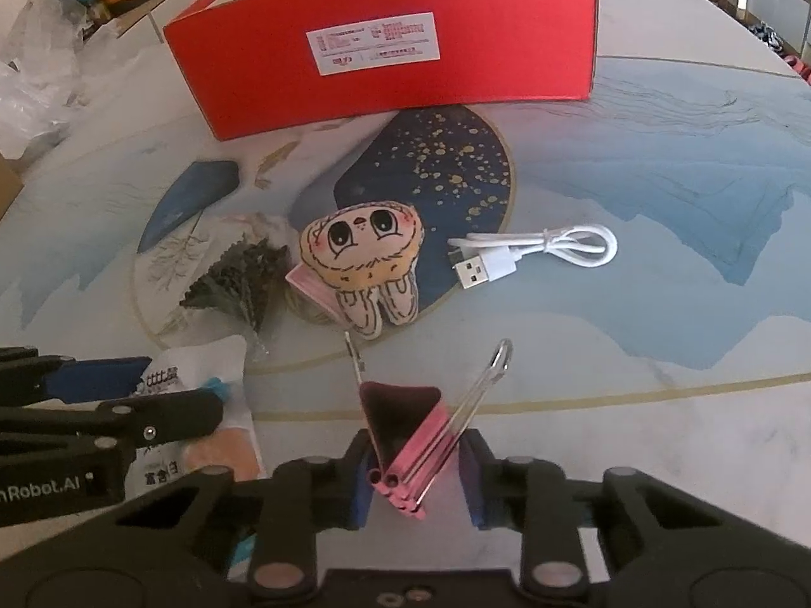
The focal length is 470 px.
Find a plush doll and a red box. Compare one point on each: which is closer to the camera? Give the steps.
Plush doll: at (364, 249), depth ~ 19.0 cm
Red box: at (446, 9), depth ~ 23.0 cm
Compare the depths: 19.0 < 23.0
Closer to the camera: plush doll
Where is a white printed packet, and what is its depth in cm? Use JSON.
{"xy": [213, 366], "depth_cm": 19.1}
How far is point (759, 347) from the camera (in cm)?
17.1
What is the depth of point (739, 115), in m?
0.259
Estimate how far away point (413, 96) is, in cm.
29.0
